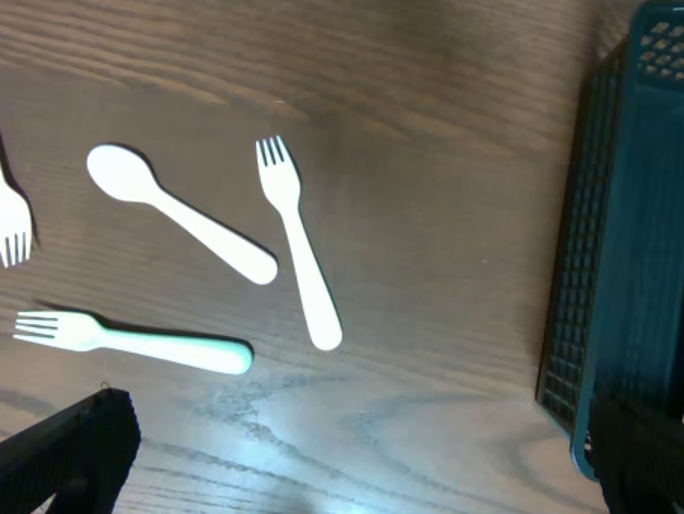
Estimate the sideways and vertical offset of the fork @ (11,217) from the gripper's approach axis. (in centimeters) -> 24.6 centimeters left, 6.3 centimeters down
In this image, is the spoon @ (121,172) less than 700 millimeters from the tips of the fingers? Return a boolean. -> true
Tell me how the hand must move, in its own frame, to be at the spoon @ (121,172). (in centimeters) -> 17.0 centimeters left, 3.7 centimeters down, 26.7 centimeters forward
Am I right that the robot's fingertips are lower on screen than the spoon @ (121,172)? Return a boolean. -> true
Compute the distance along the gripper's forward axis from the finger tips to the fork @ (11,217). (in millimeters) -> approximately 246 millimeters
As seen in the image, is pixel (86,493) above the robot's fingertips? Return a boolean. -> false
